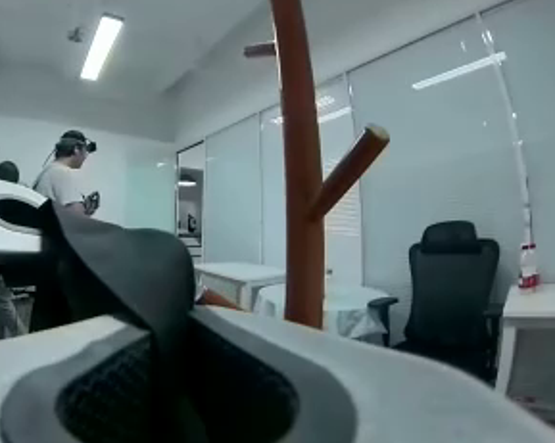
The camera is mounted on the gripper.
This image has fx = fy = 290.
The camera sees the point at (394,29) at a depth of 1.94 m.
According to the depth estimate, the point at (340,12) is 2.21 m from the camera.
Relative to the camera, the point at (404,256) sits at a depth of 2.04 m.
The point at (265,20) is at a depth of 2.76 m.
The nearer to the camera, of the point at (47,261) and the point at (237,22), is the point at (47,261).
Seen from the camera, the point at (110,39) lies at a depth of 1.95 m.
